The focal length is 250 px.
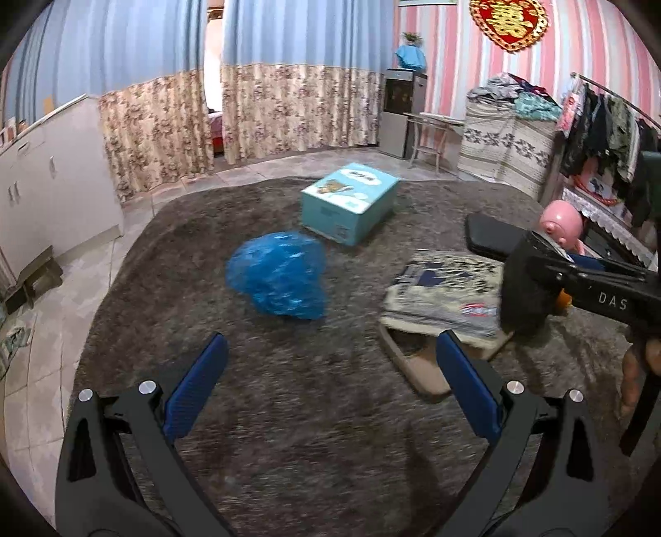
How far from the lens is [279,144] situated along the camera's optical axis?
2254 millimetres

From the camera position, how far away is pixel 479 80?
1697 mm

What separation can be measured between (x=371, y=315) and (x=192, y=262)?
7.04 inches

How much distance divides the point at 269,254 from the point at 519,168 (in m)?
2.11

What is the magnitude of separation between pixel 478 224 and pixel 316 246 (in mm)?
237

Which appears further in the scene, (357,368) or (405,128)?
(405,128)

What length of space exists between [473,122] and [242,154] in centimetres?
203.6

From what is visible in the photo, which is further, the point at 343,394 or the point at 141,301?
the point at 141,301

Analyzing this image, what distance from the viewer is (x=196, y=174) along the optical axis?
73.50 inches

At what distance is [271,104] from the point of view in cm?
196.1

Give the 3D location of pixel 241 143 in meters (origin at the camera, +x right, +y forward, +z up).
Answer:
(-0.791, 2.015, 1.067)

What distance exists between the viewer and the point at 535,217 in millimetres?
354

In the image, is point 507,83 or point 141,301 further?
point 507,83

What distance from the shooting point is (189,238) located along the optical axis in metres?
0.26

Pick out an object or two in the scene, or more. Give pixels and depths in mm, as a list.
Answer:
- printed bag (446,288): 188 mm
- teal carton (349,201): 252 mm
- can (525,288): 164 mm
- crumpled blue plastic bag (279,281): 165 mm
- rug (310,433): 122 mm

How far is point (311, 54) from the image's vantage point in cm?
181.8

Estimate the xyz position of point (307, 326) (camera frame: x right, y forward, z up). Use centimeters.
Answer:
(-1.7, 18.7, -4.7)

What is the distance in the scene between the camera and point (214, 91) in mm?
1676
